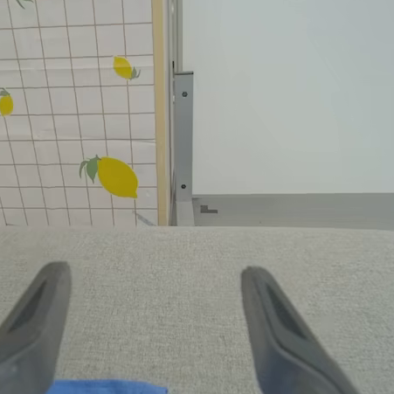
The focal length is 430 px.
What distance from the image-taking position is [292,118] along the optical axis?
3.370ft

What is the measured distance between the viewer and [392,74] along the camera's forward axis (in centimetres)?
99.3

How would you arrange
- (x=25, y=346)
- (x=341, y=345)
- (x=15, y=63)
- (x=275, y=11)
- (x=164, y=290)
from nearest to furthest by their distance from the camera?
(x=25, y=346)
(x=341, y=345)
(x=164, y=290)
(x=15, y=63)
(x=275, y=11)

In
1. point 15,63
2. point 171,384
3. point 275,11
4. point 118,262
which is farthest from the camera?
point 275,11

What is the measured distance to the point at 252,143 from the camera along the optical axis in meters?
1.048

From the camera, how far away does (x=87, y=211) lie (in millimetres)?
925

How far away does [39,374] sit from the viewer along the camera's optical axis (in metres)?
0.080

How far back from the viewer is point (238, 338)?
0.255 metres

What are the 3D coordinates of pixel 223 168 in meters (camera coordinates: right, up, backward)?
(0.062, 0.067, -1.074)

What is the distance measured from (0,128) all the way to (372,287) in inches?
30.00

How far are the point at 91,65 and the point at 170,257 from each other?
56.4 cm

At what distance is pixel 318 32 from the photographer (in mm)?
951

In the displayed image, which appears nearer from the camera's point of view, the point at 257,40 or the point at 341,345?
the point at 341,345

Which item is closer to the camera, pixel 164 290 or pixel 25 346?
pixel 25 346

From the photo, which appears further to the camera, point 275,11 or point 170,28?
point 275,11

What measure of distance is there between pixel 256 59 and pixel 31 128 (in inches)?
19.40

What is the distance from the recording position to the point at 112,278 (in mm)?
307

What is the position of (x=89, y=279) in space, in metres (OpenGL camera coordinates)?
(-0.077, -0.060, -0.303)

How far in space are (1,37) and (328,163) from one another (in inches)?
29.80

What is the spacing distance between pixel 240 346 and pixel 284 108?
32.84 inches

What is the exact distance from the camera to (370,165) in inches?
42.58

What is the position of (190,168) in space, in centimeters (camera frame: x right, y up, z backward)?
(-1.5, 6.4, -104.7)

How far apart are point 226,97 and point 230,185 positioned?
0.215 m
